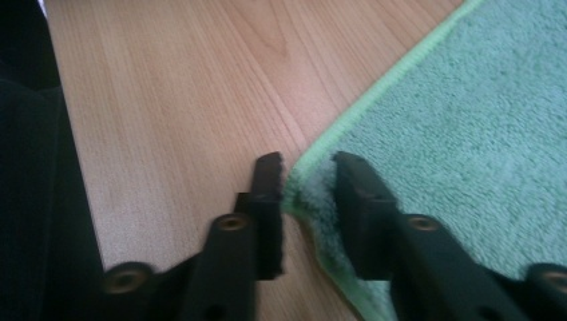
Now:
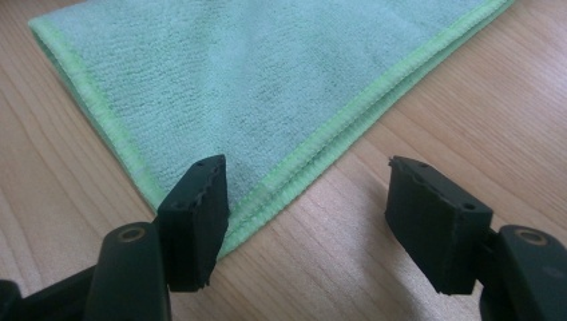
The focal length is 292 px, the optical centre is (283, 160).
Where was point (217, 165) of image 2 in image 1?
on the gripper
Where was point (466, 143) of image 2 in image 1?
out of view
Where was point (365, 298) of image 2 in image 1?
out of view
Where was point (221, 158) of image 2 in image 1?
on the gripper
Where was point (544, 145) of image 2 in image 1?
out of view
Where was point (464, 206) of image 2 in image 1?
on the gripper
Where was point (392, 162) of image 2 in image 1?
on the gripper
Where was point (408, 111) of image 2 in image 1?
out of view
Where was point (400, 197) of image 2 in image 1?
on the gripper
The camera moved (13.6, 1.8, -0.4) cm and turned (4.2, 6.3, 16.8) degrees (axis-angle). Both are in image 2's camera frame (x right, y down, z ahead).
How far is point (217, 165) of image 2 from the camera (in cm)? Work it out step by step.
In image 1: it moves with the camera, so can't triangulate
Estimated depth ~ 8.6 cm
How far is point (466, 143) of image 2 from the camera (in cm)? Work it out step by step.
In image 1: out of view, so can't triangulate
Estimated depth ~ 11.9 cm
